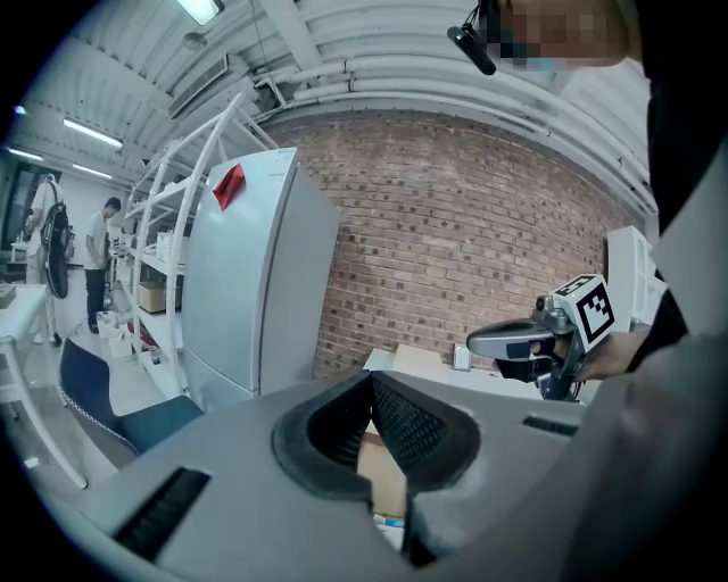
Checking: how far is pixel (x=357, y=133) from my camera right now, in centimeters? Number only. 104.1
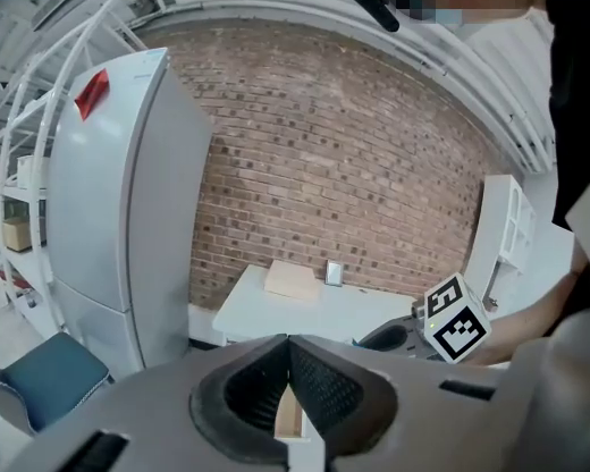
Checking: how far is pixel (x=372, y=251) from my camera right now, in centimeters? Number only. 107.4
